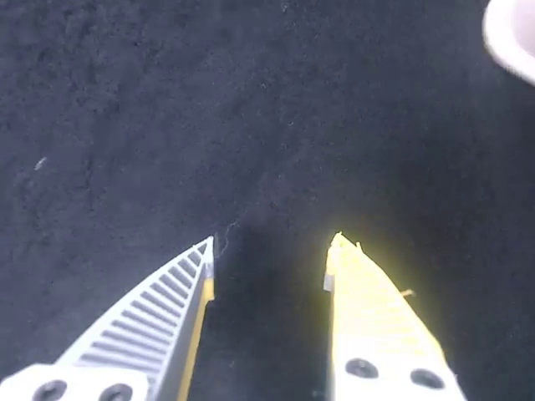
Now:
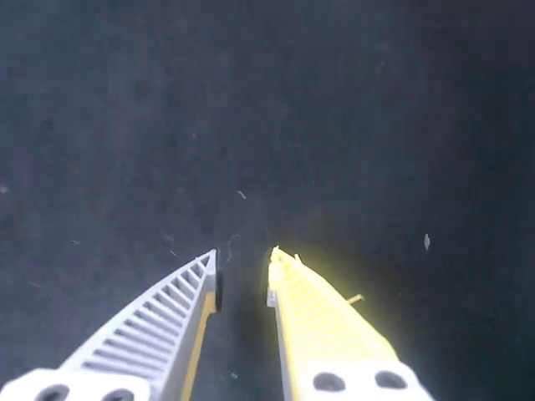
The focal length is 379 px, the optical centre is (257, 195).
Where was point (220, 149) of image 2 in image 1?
[296, 228]
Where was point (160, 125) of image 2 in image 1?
[246, 178]
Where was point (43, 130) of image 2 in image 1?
[119, 129]
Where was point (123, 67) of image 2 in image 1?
[230, 97]
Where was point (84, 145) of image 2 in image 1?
[159, 166]
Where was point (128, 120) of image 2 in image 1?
[214, 158]
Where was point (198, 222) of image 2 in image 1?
[247, 295]
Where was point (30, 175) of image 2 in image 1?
[87, 172]
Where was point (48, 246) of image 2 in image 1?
[81, 259]
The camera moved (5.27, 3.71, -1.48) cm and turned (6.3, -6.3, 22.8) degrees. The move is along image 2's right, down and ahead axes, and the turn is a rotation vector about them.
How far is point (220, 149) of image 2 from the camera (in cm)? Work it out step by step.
Same point in image 1: (296, 228)
Lens distortion: small
Corrected for the turn = (296, 228) rotated by (-6.3, 6.3, -22.8) degrees = (357, 244)
Shift in x = 357 − 220 = 137 px
Pixels from centre = 357 − 257 = 100 px
Depth = (focal length × move right − pixels from centre × move ahead) / shift = (379 × 5.27 − 100 × (-1.48)) / 137 = (1997.33 − (-148)) / 137 = 2145.33 / 137 = 15.7 cm
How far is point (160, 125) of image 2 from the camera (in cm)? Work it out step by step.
Same point in image 1: (246, 178)
Lens distortion: small
Corrected for the turn = (246, 178) rotated by (-6.3, 6.3, -22.8) degrees = (289, 216)
Shift in x = 289 − 160 = 129 px
Pixels from centre = 289 − 257 = 32 px
Depth = (focal length × move right − pixels from centre × move ahead) / shift = (379 × 5.27 − 32 × (-1.48)) / 129 = (1997.33 − (-47.36)) / 129 = 2044.69 / 129 = 15.9 cm
